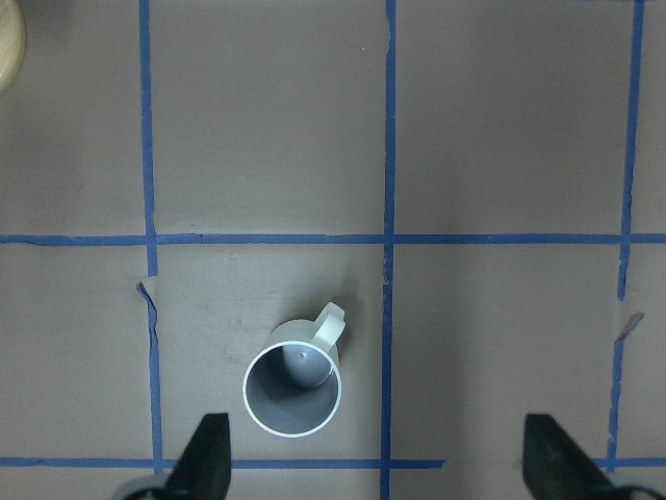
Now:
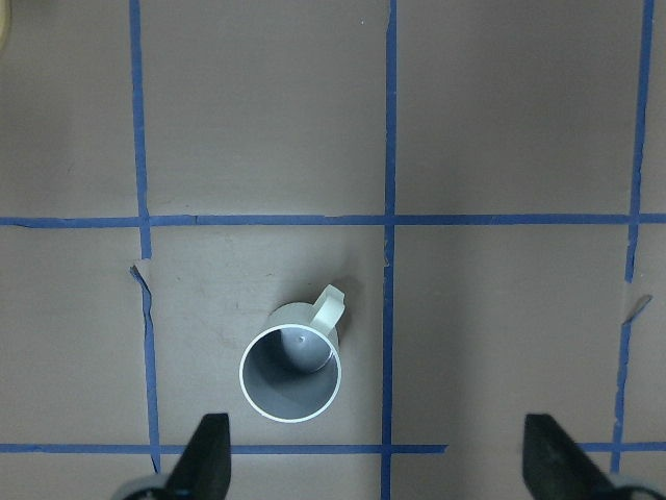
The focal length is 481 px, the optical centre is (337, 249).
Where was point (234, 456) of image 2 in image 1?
[235, 469]
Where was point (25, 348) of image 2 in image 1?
[32, 363]
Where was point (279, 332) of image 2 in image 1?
[281, 349]
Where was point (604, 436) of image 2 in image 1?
[598, 452]
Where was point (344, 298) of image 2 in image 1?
[345, 315]
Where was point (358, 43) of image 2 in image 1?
[359, 70]
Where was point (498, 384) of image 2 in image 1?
[495, 400]
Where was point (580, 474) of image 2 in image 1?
on the gripper
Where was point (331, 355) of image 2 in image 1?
[331, 371]
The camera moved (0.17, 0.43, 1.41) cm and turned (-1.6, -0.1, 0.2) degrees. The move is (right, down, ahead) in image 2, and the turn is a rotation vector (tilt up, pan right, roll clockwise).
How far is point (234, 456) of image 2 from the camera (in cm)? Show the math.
In image 1: (235, 469)
Lens distortion: small
Corrected for the turn = (235, 469) rotated by (1.6, 0.1, -0.2) degrees = (238, 453)
Parallax in x = 238 − 234 = 4 px, too small to triangulate
Depth by eye ≈ 49.5 cm
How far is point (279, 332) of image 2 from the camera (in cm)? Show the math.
In image 1: (281, 349)
Lens distortion: small
Corrected for the turn = (281, 349) rotated by (1.6, 0.1, -0.2) degrees = (282, 335)
Parallax in x = 282 − 279 = 3 px, too small to triangulate
Depth by eye ≈ 46.7 cm
